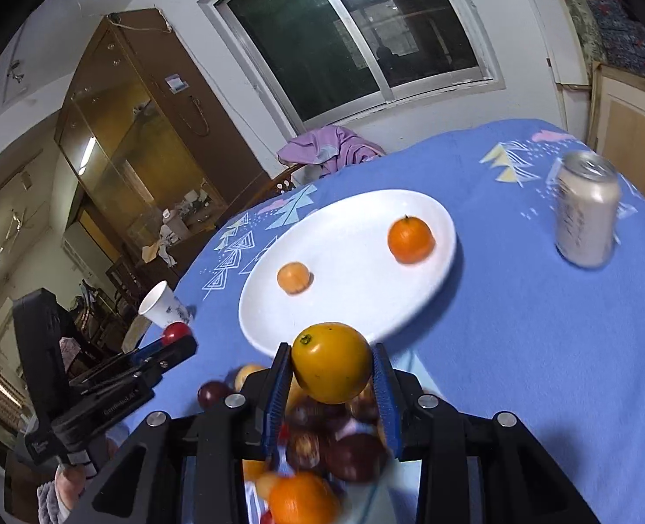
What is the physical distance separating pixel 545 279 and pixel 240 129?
158.5 centimetres

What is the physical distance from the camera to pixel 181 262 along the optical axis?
1.387m

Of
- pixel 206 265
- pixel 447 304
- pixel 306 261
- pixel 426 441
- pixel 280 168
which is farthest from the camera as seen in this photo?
pixel 280 168

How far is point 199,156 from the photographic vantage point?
1.119 metres

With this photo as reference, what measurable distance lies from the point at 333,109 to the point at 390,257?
134.0 centimetres

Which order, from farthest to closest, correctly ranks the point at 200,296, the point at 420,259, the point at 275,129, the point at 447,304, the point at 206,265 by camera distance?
1. the point at 275,129
2. the point at 206,265
3. the point at 200,296
4. the point at 420,259
5. the point at 447,304

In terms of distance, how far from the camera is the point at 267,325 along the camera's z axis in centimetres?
28.8

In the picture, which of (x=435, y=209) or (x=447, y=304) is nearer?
(x=447, y=304)

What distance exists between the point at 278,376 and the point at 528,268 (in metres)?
0.235

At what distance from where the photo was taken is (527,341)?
0.504ft

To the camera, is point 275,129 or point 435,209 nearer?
point 435,209

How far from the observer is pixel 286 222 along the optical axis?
1.706ft

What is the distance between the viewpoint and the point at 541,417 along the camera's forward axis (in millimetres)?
108

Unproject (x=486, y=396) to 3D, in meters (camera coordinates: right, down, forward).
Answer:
(0.114, 0.091, 0.144)

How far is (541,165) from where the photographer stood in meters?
0.275

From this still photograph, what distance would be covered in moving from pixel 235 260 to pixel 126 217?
1.669 meters

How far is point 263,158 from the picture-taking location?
149.5 centimetres

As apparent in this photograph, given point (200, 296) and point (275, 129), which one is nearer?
point (200, 296)

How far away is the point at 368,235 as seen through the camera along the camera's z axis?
1.130 feet

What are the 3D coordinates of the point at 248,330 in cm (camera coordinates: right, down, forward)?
(-7.8, 7.1, 26.8)

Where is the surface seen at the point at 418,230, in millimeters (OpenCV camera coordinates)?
(93, -31, 249)

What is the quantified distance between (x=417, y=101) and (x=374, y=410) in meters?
1.345

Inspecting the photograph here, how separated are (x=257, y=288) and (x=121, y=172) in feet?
5.352
